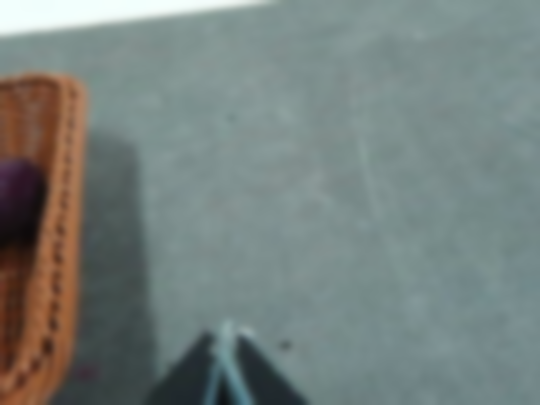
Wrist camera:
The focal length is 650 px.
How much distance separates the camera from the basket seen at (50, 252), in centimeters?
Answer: About 25.1 cm
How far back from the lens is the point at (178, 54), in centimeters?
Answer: About 61.3 cm
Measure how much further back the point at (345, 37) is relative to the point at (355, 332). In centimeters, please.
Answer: About 32.6 cm
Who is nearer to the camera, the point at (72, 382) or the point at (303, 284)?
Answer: The point at (72, 382)
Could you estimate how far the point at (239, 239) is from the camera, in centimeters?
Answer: About 36.2 cm
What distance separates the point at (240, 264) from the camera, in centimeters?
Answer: About 34.3 cm
